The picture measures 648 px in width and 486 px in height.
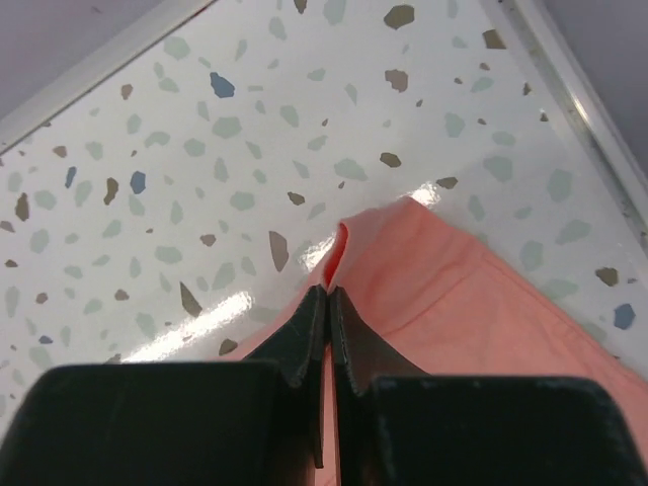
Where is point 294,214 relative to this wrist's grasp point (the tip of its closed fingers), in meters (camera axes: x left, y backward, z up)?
(0.024, -0.115, 0.041)

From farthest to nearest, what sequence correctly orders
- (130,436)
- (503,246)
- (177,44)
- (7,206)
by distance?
(7,206) → (177,44) → (503,246) → (130,436)

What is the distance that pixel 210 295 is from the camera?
276 millimetres

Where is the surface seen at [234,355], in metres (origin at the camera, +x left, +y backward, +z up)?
(0.068, -0.275, -0.074)

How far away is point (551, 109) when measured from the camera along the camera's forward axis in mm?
242

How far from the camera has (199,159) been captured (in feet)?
0.891

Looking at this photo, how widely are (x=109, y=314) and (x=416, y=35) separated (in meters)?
0.284

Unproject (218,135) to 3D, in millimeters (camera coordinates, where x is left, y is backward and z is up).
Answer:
(77, -269, 77)

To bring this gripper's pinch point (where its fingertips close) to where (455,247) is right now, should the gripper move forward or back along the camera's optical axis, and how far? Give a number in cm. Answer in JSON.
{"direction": "forward", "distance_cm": 9.8}

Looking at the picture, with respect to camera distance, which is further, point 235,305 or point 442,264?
point 235,305

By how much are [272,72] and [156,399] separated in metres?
0.264

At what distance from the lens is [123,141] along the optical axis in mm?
278

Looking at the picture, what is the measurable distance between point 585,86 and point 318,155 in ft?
0.570

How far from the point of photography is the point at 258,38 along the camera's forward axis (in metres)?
0.262

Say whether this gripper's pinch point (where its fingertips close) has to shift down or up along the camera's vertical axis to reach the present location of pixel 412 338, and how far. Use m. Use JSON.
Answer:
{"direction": "down", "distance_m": 0.039}

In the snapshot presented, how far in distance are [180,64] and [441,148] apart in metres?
0.185

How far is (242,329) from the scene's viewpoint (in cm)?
27.4

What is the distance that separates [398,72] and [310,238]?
0.393 ft

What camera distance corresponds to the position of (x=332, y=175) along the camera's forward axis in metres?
0.260

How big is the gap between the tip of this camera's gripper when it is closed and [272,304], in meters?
0.128

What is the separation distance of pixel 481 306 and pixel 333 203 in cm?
11.4

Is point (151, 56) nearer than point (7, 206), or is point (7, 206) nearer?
point (151, 56)

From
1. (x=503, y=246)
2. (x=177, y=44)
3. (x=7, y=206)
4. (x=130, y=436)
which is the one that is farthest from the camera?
(x=7, y=206)

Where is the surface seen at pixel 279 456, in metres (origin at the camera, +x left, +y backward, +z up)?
(0.006, -0.048, -0.025)

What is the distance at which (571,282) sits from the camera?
244mm

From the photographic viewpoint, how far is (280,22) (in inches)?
10.21

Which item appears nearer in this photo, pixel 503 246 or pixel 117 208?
pixel 503 246
